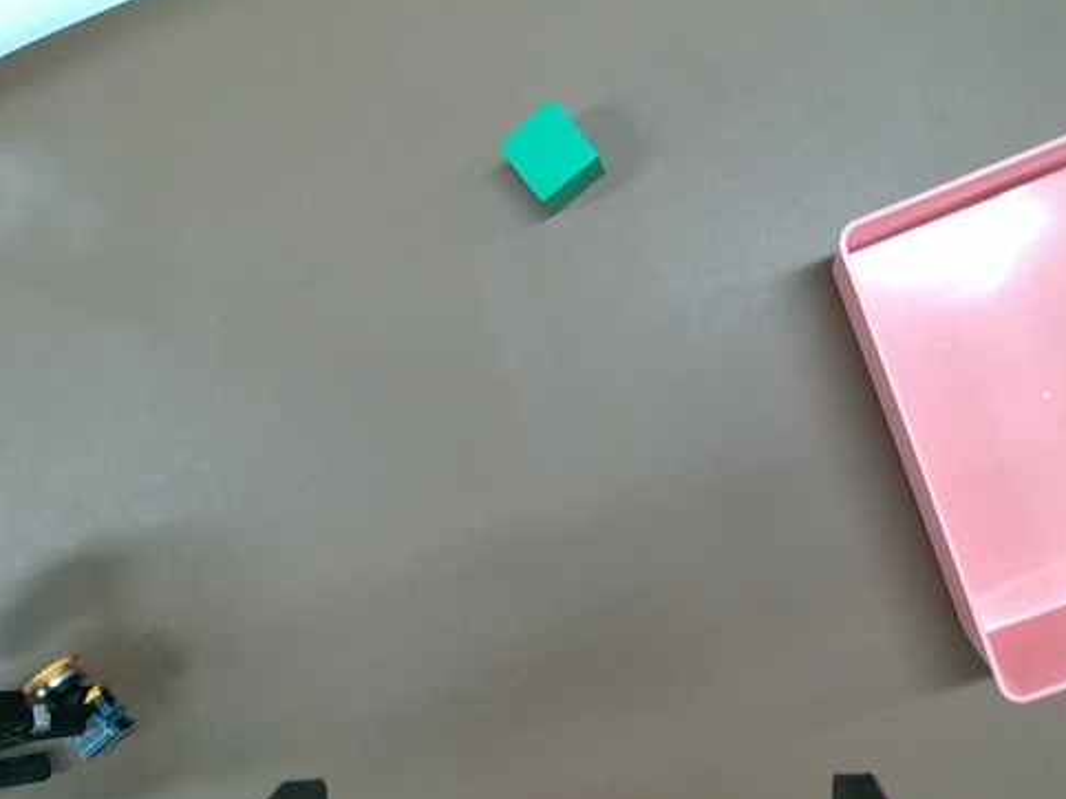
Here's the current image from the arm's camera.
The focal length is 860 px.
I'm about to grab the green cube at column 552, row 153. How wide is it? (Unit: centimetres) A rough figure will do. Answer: About 5 cm across.
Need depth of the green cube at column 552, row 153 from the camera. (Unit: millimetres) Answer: Maybe 564 mm.
